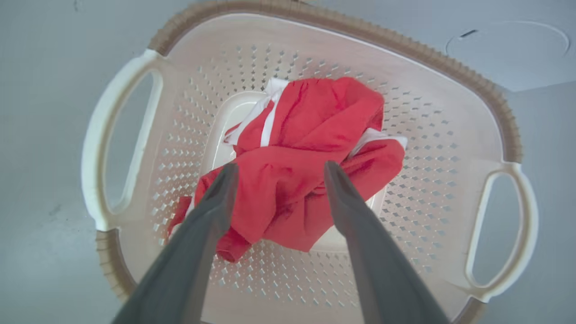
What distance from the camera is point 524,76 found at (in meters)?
0.26

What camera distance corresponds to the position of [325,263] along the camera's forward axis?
0.29 m

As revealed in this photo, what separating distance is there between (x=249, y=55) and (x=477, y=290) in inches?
11.33

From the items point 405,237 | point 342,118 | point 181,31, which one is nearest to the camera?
point 181,31

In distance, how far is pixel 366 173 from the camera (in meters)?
0.22

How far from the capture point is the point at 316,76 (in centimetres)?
21.7

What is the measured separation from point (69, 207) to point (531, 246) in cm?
50.8

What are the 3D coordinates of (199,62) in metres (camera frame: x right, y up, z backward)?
(-0.070, 0.076, -0.178)

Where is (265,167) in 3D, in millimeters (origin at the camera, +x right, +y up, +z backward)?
(-19, -10, -199)

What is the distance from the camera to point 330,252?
30.4cm

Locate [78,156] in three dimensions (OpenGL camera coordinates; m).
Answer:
(-0.285, 0.000, -0.295)

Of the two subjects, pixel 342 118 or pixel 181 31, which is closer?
pixel 181 31

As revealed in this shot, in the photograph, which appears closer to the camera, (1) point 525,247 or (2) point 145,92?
(1) point 525,247

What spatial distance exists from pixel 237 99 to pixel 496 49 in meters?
0.30

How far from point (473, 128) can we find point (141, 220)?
29.9 centimetres

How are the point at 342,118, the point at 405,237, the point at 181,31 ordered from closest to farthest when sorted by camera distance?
1. the point at 181,31
2. the point at 342,118
3. the point at 405,237

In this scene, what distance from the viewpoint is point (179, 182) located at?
8.52 inches

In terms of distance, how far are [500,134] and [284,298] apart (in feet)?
0.83

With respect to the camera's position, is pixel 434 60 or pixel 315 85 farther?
pixel 315 85

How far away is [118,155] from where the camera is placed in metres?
0.29

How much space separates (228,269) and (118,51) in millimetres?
322

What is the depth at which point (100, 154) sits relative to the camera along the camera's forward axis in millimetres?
121

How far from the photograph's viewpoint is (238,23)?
0.538 ft
